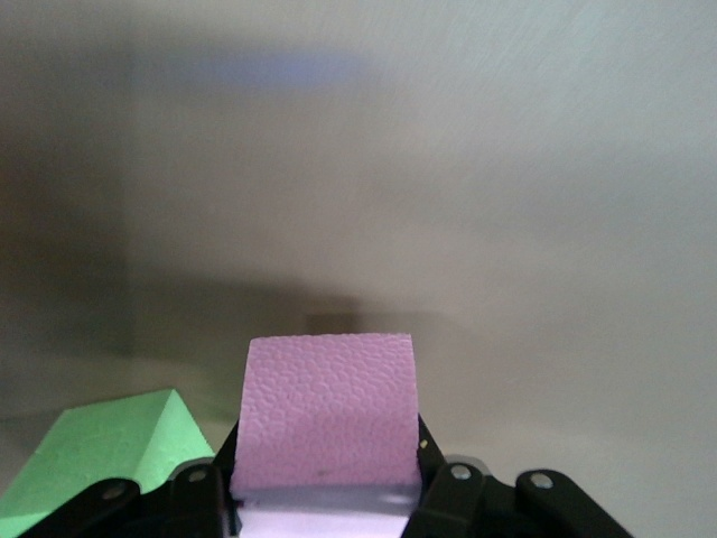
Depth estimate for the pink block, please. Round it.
about 13 cm
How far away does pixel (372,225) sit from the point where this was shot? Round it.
about 18 cm
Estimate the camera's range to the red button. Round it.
I can't see the red button here.
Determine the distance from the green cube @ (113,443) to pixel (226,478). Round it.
about 10 cm
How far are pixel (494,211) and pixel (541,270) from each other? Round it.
about 4 cm
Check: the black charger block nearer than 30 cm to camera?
I can't answer that: there isn't a black charger block in the photo.
